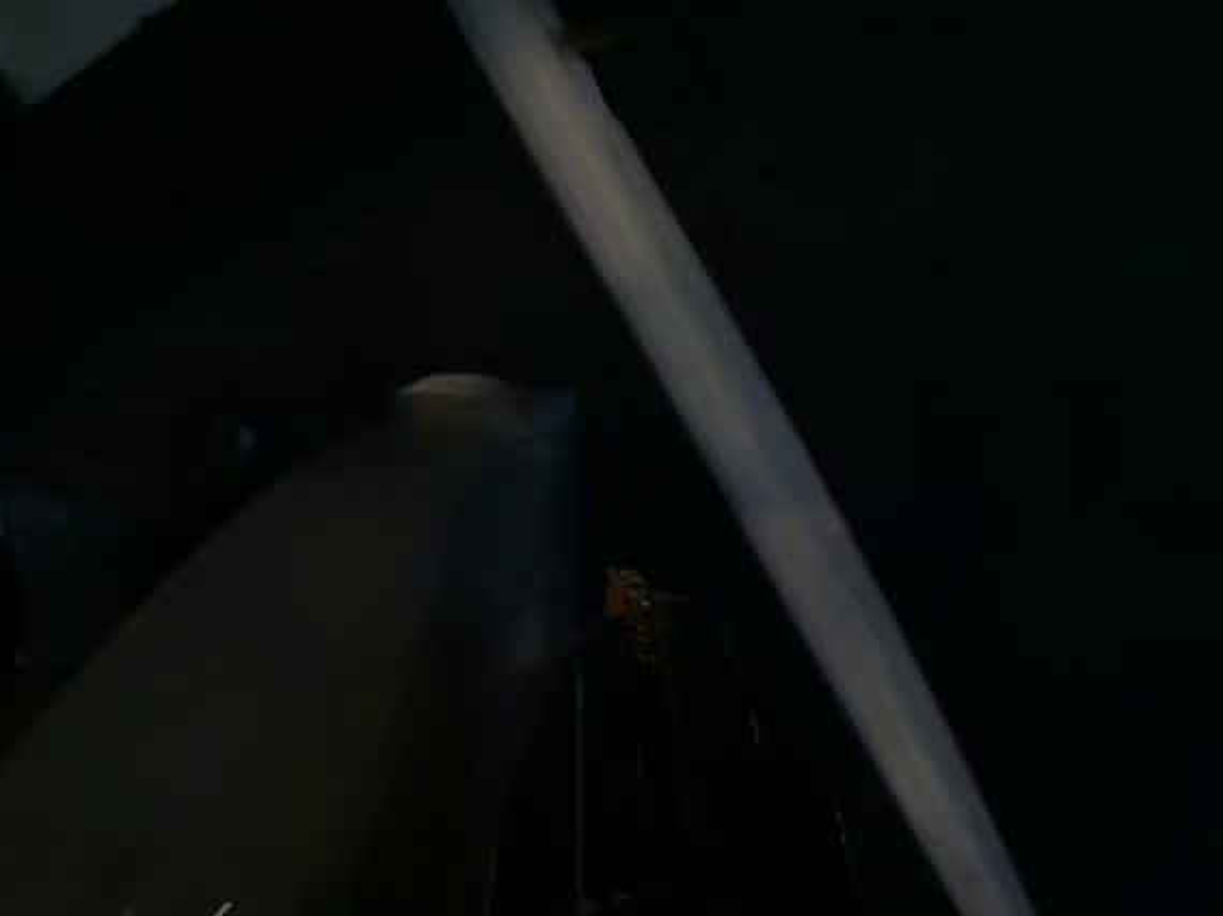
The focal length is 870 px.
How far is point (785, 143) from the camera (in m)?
0.579
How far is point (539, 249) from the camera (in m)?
0.610
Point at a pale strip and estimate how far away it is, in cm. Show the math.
Position in the image: (742, 478)
Edges: (745, 534), (826, 489)
Size in pixels = sqrt((826 - 745)^2 + (534 - 489)^2) = 93 px
Real size: about 6.6 cm
Depth = focal length * real size / size in pixels = 870 * 6.6 / 93 = 61.7 cm
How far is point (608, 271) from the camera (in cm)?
60.8
